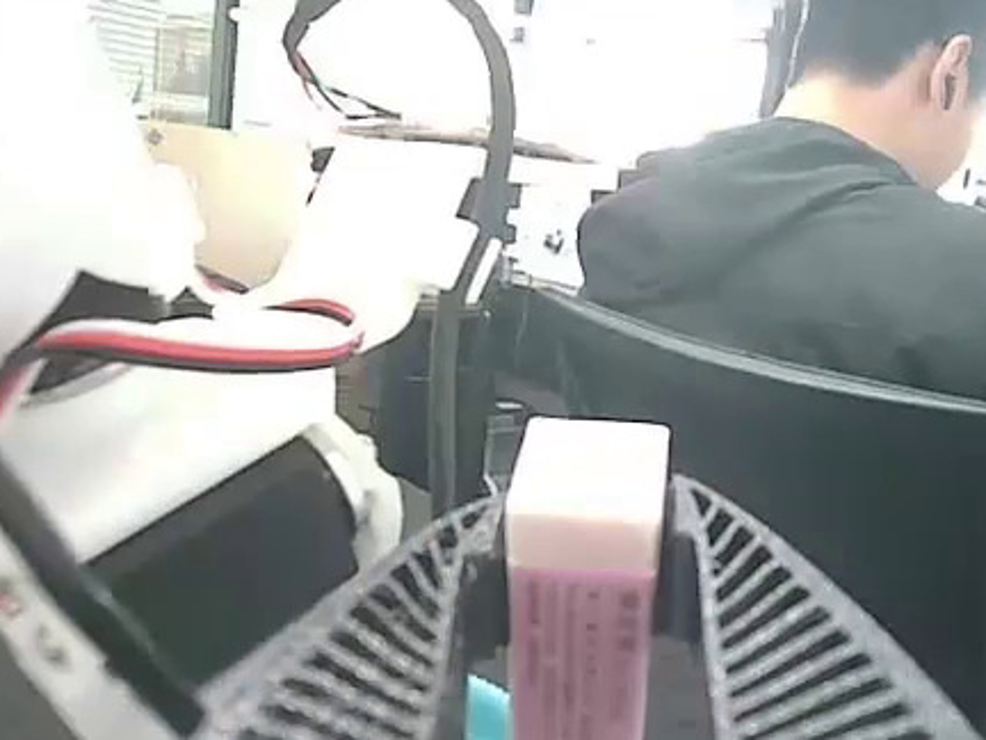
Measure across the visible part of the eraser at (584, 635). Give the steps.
Actual span: about 1.7 cm
Endpoints: (509, 628), (650, 642)
Apparent span = sqrt((650 - 509)^2 + (642 - 628)^2) = 142 px
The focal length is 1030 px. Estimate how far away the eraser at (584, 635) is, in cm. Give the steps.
Distance = focal length * actual span / apparent span = 1030 * 1.7 / 142 = 12.3 cm
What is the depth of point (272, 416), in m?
0.140
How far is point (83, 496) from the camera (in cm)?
12.8
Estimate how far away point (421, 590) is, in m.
0.105
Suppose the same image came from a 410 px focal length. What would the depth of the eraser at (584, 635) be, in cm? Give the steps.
Distance = focal length * actual span / apparent span = 410 * 1.7 / 142 = 4.9 cm
